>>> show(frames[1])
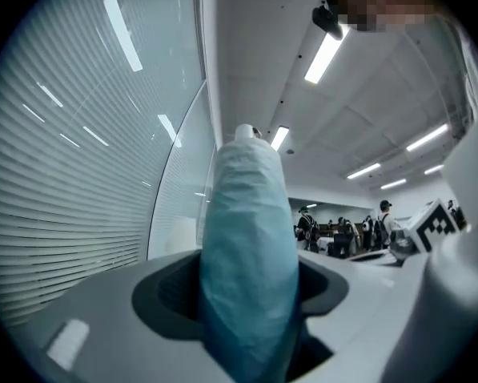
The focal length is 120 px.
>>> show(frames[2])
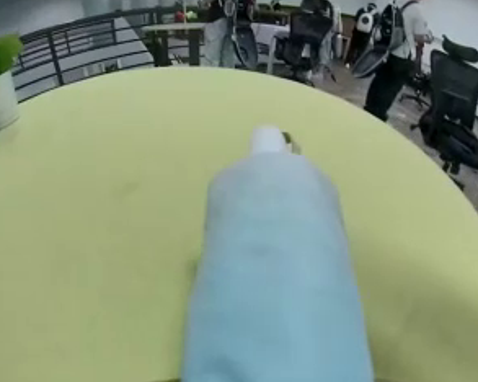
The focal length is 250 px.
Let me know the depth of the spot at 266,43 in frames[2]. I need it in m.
3.32 m
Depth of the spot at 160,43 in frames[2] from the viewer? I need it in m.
3.43 m
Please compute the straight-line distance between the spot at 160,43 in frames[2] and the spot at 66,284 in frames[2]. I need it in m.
4.07 m
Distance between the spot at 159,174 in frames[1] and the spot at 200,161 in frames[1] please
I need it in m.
0.81 m
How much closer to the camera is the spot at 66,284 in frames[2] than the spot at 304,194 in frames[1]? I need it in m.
3.98 m
